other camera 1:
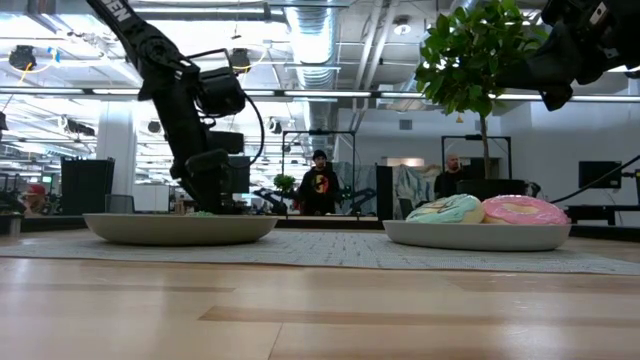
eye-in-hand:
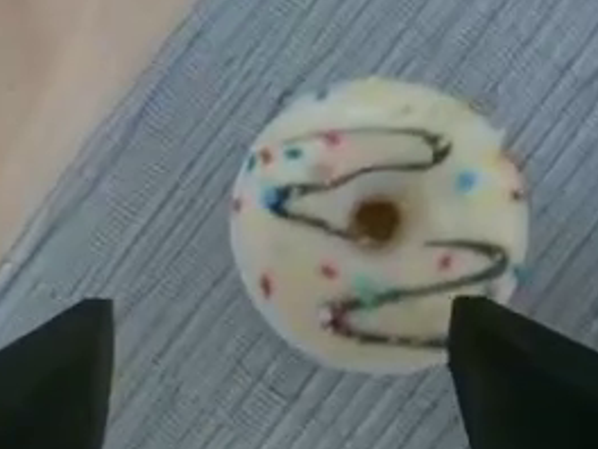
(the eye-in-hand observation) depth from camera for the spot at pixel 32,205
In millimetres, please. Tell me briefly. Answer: It's about 133 mm away.
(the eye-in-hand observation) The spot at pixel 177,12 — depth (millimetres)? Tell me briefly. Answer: Looks like 136 mm.
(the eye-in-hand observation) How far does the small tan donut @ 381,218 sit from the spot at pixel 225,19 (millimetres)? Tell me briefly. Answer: Estimated: 47 mm.
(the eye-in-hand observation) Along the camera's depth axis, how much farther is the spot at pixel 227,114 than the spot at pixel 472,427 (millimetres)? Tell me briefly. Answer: by 34 mm
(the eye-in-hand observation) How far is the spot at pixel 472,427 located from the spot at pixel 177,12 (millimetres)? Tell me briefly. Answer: Somewhere around 88 mm.
